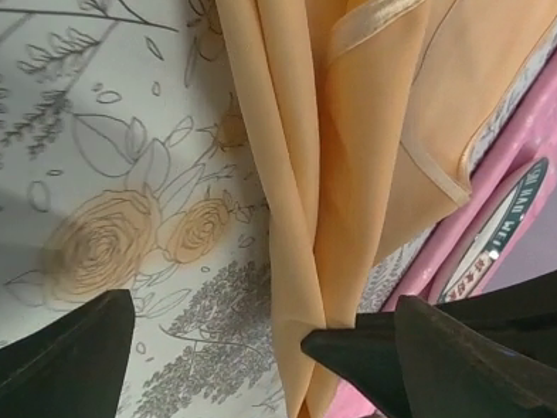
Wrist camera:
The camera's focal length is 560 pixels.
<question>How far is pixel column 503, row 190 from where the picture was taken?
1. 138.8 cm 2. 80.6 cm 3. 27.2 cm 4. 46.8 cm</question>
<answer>4.</answer>
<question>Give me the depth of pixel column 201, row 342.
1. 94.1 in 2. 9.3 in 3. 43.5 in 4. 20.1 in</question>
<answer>2.</answer>
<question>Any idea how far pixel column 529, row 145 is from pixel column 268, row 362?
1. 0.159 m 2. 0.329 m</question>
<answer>2.</answer>
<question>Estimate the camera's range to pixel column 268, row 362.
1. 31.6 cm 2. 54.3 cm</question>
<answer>1.</answer>
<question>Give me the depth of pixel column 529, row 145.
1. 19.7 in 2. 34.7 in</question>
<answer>1.</answer>
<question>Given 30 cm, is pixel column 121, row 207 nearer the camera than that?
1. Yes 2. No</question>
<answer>1.</answer>
